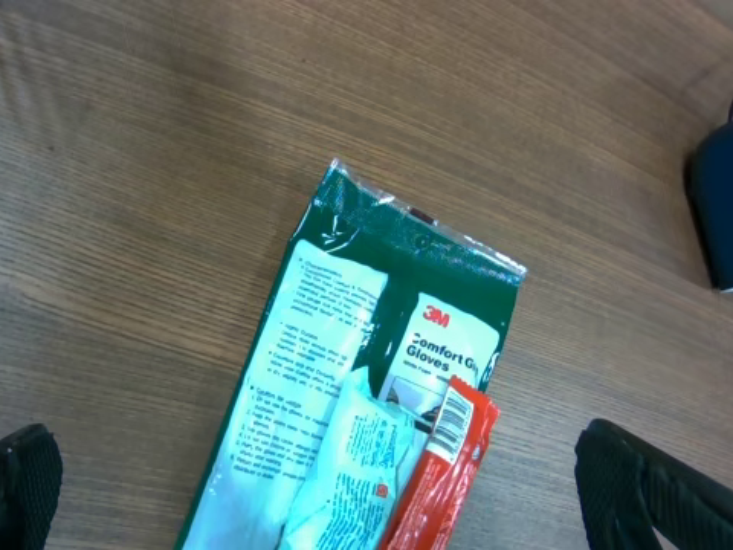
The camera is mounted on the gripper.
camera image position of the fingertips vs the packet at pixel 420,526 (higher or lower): higher
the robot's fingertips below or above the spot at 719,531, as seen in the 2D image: above
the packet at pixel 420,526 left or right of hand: right
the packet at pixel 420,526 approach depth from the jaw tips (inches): 3
